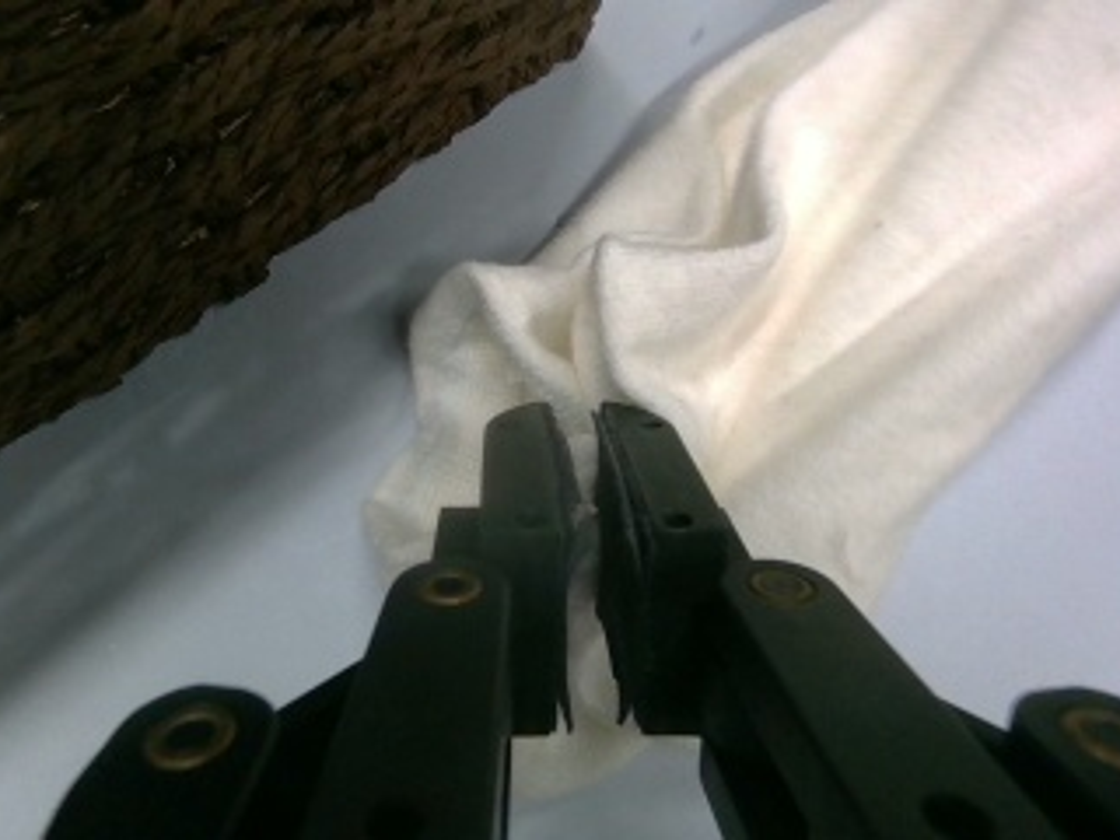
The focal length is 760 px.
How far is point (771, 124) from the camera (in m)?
0.121
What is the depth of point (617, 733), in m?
0.092
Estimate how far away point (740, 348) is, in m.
0.106
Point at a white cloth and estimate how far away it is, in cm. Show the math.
Location: (911, 187)
Edge pixels: (652, 140), (988, 432)
Size in pixels = √((988 − 652)² + (432 − 140)²) = 445 px
Physical size ≈ 7.0 cm
Distance from the camera = focal length × physical size ÷ size in pixels = 760 × 7.0 ÷ 445 = 12.0 cm
